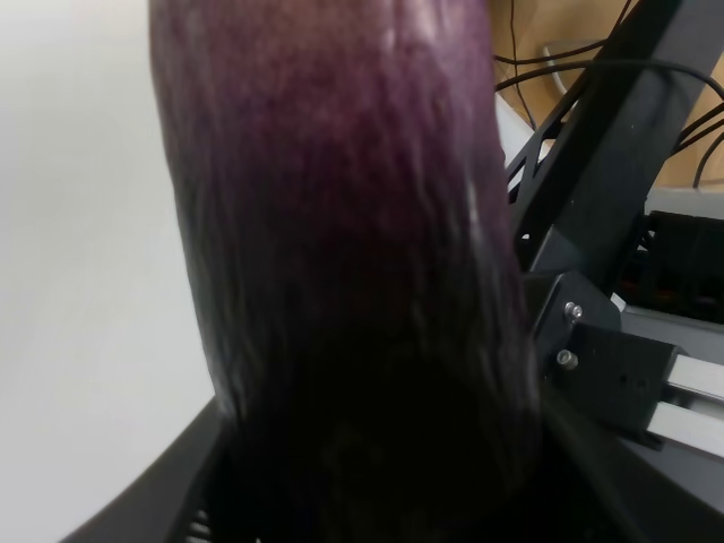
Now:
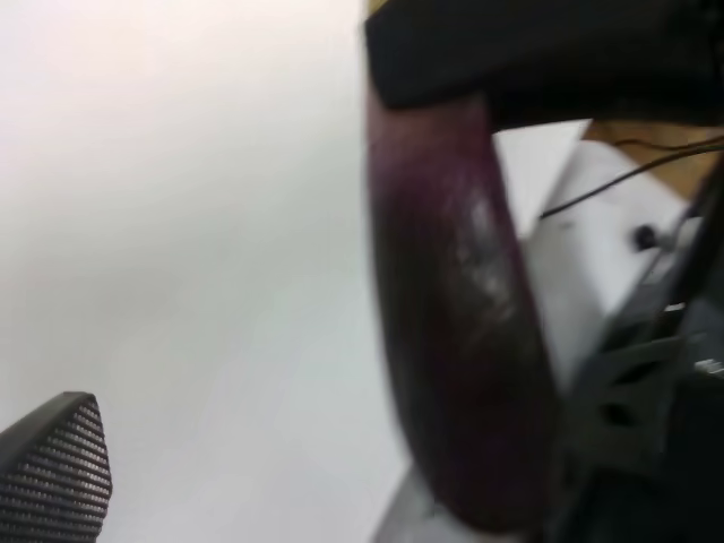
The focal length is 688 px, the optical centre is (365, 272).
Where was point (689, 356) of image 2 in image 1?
[557, 298]
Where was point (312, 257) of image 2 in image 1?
[113, 172]
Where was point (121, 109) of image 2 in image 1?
out of view
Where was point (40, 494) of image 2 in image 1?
on the gripper
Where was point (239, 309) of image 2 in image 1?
[2, 244]
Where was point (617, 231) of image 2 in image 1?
hidden
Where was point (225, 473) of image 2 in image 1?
out of view
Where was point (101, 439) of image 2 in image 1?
on the gripper
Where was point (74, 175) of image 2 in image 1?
out of view
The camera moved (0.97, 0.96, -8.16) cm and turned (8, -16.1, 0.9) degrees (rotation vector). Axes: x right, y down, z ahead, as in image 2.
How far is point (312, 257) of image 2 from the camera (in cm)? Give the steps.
Match in image 1: (113, 172)
Lens distortion: small
Corrected for the turn = (113, 172) rotated by (-8, 16.1, -0.9) degrees = (318, 275)
Disparity in y = 275 − 257 = 18 px
Pixels from centre = 275 − 272 = 3 px
Depth = (focal length × move down − pixels from centre × move ahead) ÷ disparity = (688 × 0.96 − 3 × (-8.16)) ÷ 18 = (660.48 − (-24.48)) ÷ 18 = 684.96 ÷ 18 = 38.1 cm
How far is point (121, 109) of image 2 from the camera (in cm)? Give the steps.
Match in image 1: out of view, so can't triangulate
Depth ≈ 34.2 cm
